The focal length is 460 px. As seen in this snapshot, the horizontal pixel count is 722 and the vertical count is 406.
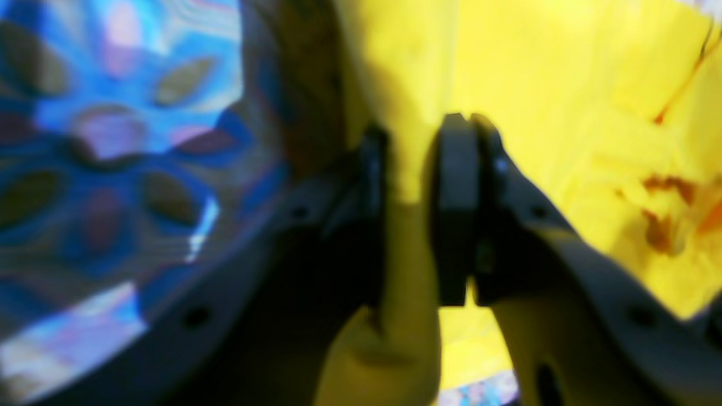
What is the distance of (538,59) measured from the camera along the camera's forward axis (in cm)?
16.2

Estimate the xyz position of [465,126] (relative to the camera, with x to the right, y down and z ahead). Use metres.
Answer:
(0.025, -0.018, 0.106)

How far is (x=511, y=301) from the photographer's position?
3.60 inches

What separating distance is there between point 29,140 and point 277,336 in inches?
3.05

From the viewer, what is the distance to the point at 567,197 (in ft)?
0.68

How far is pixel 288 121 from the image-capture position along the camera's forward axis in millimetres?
137

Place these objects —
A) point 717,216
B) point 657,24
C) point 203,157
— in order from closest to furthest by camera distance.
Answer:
point 203,157, point 657,24, point 717,216

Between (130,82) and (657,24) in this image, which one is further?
(657,24)

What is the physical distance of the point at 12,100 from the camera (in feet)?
0.35

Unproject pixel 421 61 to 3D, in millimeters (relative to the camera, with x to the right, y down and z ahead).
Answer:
(14, -33, 104)

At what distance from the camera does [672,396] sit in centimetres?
4.8

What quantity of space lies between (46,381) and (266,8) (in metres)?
0.11

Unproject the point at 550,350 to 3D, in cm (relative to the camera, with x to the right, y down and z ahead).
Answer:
(3.3, 2.5, 7.6)

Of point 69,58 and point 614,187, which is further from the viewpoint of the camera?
point 614,187

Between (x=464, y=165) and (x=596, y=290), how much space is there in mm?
40

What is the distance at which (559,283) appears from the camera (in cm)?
7.1

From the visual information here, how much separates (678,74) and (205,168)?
23.3 cm

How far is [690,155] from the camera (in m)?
0.25

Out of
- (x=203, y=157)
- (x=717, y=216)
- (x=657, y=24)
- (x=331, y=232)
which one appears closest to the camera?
(x=331, y=232)

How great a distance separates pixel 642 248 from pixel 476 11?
0.618 feet

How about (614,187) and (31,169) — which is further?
(614,187)

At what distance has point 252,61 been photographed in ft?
0.41

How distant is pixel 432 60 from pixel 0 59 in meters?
0.09
